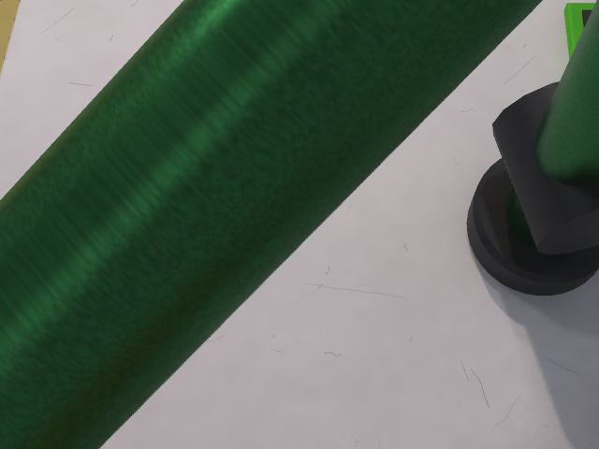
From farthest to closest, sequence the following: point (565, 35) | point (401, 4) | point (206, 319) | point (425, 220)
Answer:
point (565, 35) > point (425, 220) > point (206, 319) > point (401, 4)

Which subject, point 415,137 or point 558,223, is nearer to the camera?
point 558,223

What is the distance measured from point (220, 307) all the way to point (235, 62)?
5.5 cm

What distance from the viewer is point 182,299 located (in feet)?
0.710

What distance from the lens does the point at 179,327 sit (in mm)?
220

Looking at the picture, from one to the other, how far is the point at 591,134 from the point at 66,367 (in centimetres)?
36.7

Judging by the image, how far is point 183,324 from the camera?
0.722ft

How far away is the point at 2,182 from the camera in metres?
0.724

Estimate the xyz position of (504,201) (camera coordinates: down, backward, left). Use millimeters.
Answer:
(-15, -679, -137)

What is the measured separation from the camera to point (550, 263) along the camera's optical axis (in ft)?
2.176

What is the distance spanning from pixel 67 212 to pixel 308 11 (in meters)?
0.065

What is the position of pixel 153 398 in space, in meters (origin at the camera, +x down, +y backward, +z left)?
(0.114, -0.667, 0.095)

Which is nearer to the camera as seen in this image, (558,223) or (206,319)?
(206,319)

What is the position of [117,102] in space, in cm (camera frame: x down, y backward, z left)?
(-2.6, -21.6, 3.8)

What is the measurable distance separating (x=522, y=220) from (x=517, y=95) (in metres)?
0.137

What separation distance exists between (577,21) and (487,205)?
6.93 inches

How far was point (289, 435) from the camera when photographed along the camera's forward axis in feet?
2.158

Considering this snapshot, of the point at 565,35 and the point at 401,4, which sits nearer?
the point at 401,4

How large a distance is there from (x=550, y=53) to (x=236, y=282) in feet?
1.944

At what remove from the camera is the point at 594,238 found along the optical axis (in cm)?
61.8

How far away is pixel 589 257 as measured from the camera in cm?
66.5

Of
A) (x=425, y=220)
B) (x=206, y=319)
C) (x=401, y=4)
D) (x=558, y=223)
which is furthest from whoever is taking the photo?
(x=425, y=220)

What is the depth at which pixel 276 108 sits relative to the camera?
0.204 meters
